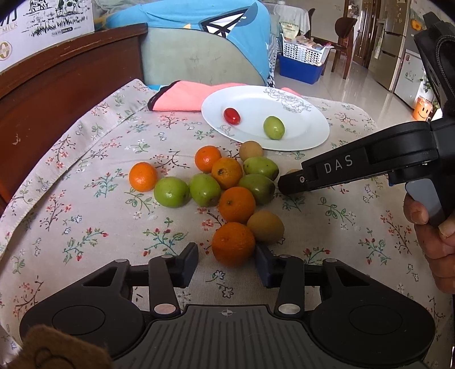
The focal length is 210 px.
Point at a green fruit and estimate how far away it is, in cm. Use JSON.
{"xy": [273, 127], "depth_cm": 26.1}
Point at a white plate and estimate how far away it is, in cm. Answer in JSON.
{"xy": [299, 136], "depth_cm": 28.5}
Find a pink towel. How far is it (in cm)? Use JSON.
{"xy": [182, 98], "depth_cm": 33.1}
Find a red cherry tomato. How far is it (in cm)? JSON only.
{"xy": [231, 115], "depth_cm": 28.3}
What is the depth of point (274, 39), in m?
1.334
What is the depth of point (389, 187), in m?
0.231
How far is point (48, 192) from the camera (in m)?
0.209
